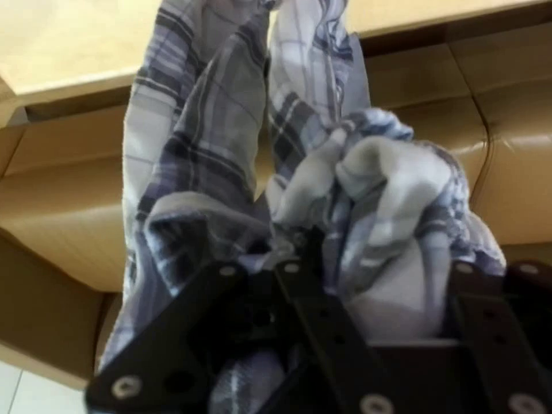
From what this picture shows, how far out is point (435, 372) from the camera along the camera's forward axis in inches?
3.46

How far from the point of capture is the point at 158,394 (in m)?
0.08

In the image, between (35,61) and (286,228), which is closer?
(286,228)

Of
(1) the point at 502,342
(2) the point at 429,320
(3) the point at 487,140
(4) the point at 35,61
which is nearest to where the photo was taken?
(1) the point at 502,342

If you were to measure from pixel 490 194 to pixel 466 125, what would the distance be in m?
0.22

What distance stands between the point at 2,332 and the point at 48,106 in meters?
0.58

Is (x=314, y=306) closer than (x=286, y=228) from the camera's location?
Yes

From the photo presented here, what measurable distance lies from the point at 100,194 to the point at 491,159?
32.56 inches

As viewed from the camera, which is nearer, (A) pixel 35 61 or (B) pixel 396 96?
(A) pixel 35 61

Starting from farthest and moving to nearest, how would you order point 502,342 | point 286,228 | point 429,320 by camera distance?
point 286,228, point 429,320, point 502,342

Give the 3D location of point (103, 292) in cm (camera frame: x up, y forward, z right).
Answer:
(-27.2, 133.2, -54.7)

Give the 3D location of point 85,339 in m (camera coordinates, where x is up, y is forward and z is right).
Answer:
(-0.401, 1.273, -0.576)

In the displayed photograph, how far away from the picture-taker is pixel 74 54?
648 millimetres

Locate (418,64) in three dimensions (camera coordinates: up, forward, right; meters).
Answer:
(0.321, 0.952, 0.320)

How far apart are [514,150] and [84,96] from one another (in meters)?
1.00

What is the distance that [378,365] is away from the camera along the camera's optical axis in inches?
3.06

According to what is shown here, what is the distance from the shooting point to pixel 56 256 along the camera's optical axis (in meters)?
1.07

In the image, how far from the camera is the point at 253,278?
0.13m

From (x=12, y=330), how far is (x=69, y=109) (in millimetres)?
570

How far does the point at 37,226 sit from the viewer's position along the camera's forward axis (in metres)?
0.96

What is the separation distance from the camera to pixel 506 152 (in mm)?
859

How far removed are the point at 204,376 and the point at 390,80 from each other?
36.82 inches

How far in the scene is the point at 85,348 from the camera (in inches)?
50.17
